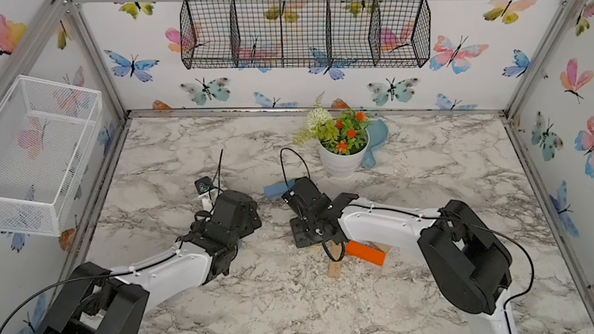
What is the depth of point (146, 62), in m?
1.145
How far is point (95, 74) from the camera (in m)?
1.119
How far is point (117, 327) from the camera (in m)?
0.443
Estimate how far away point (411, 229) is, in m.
0.574
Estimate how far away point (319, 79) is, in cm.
118.7
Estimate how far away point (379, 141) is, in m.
1.144
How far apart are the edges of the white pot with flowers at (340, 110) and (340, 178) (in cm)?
19.1
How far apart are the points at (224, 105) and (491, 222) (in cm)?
81.0
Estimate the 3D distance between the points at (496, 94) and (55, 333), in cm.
122.0
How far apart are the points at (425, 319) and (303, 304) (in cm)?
25.8
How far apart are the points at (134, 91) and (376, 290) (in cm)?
86.4
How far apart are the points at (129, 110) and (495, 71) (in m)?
1.093
